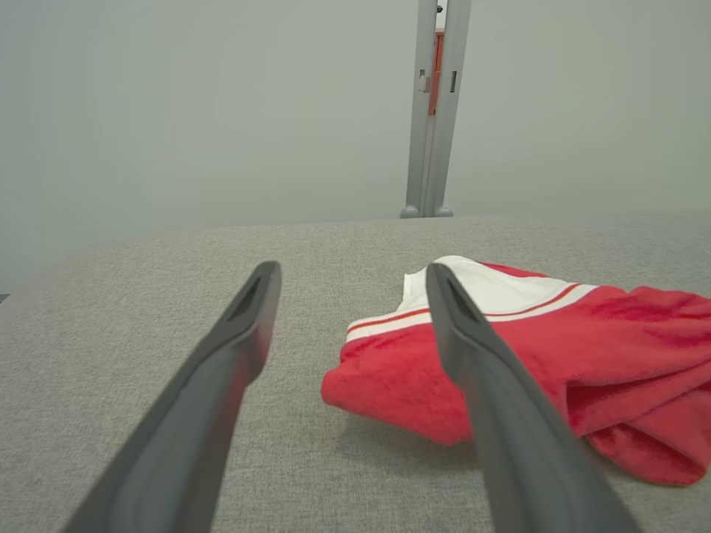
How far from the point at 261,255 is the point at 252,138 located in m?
0.384

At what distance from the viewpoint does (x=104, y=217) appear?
73.0 cm

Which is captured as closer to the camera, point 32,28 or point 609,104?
point 32,28

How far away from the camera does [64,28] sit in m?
0.538

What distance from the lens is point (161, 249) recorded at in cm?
39.4

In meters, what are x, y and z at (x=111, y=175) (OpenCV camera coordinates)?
(-0.481, -0.180, 0.682)

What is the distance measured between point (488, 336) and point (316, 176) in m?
0.673

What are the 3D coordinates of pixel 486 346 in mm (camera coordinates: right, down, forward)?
(28, 17, 79)

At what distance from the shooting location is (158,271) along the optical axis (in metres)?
0.354

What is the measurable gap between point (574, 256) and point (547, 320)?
20.7 cm

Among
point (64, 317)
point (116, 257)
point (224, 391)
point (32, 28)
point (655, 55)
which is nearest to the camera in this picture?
point (224, 391)

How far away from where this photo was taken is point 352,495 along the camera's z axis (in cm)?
18.6

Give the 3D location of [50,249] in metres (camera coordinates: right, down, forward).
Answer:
(-0.676, -0.037, 0.760)

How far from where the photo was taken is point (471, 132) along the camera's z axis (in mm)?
678

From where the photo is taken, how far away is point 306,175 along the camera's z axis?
71.4 cm

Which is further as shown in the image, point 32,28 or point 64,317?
point 32,28

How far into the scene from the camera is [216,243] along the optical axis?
0.400 m

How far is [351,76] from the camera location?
2.031 ft

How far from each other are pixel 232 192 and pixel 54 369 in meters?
0.521

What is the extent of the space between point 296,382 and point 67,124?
0.708 meters

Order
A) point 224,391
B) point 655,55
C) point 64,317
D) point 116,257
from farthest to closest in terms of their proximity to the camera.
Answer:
point 655,55, point 116,257, point 64,317, point 224,391

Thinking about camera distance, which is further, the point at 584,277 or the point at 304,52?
the point at 304,52

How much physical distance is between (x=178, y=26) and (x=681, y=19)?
842 millimetres
